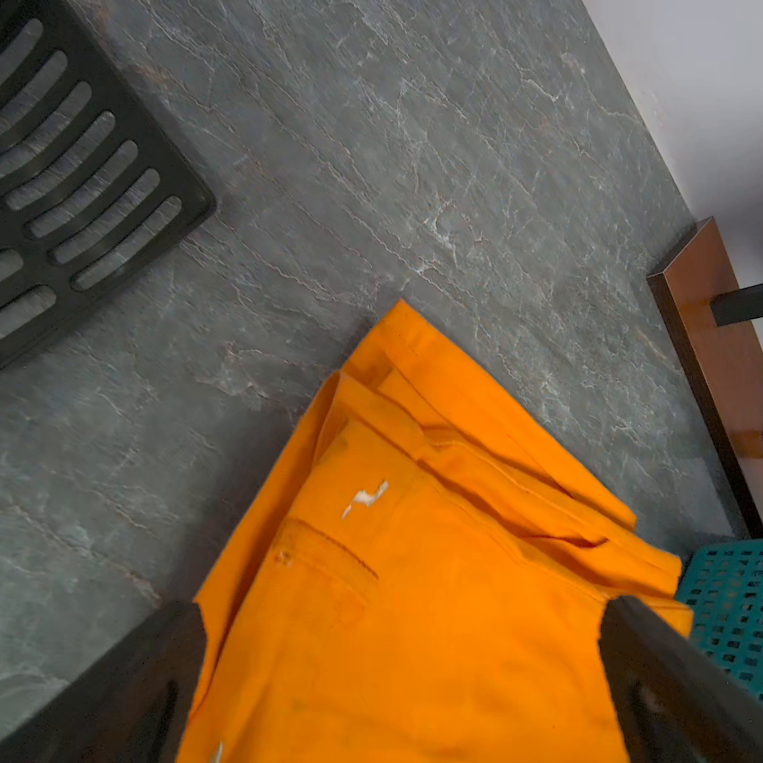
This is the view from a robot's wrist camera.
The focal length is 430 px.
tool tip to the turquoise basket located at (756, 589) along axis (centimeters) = 14.6
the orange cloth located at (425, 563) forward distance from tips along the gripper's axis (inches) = 3.7
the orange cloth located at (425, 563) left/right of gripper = right
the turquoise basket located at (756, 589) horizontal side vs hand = right
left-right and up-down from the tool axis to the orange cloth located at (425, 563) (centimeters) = 1.8 right / 9.2 down
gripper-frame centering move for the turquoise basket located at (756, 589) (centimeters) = 26.3 right / 17.9 down
